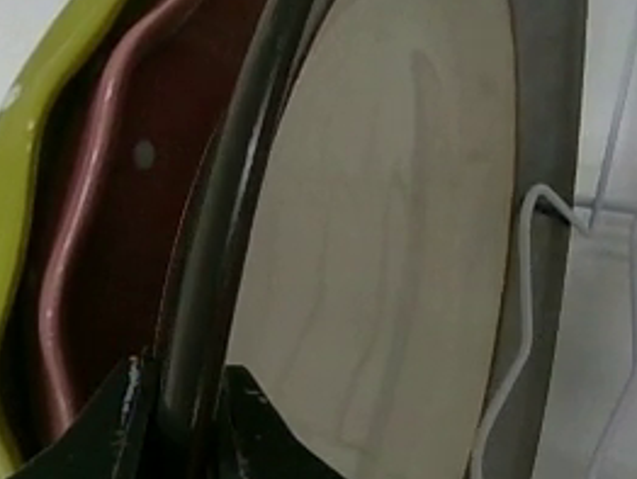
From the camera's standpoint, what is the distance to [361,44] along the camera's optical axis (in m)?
0.183

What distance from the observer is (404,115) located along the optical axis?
20.6cm

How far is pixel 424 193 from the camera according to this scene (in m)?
0.222

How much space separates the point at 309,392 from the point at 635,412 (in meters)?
0.171

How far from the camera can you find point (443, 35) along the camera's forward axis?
211mm

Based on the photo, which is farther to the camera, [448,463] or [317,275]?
[448,463]

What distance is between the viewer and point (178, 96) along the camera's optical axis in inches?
7.75

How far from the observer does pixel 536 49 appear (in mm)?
252

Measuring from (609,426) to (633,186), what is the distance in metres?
0.081

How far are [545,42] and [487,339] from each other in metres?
0.080

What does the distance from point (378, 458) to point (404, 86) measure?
84 millimetres

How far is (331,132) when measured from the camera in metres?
0.180

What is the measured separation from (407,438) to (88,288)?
0.094 meters

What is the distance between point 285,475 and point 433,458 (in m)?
0.163

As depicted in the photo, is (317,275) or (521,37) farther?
(521,37)

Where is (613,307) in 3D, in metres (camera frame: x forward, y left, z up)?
(0.332, -0.096, -0.023)

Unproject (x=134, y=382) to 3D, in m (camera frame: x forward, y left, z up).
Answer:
(0.125, 0.024, -0.019)

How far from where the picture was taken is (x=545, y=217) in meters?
0.290

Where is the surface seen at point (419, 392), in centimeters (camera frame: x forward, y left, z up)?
(23.8, -2.4, -3.7)

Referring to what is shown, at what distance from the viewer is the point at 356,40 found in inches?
7.09
